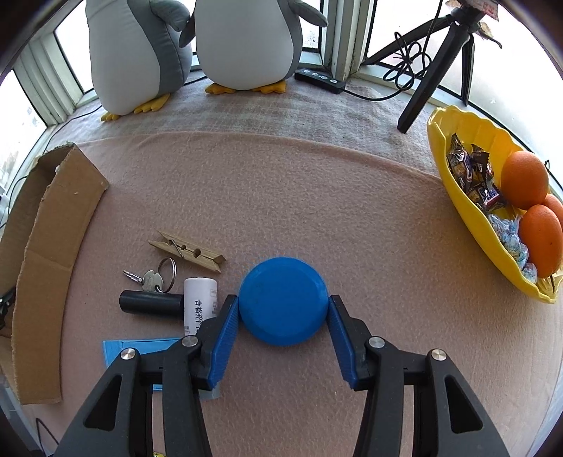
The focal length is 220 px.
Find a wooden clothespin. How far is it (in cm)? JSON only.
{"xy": [190, 251], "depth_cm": 12.9}
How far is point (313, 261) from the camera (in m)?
0.137
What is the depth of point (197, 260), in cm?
12.7
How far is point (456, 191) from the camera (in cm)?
10.6
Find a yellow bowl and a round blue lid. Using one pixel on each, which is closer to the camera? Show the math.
Yellow bowl: at (448, 121), depth ≈ 13.9 cm
Round blue lid: at (282, 297), depth ≈ 11.1 cm
Depths: 11.1 < 13.9
Closer to the camera: round blue lid
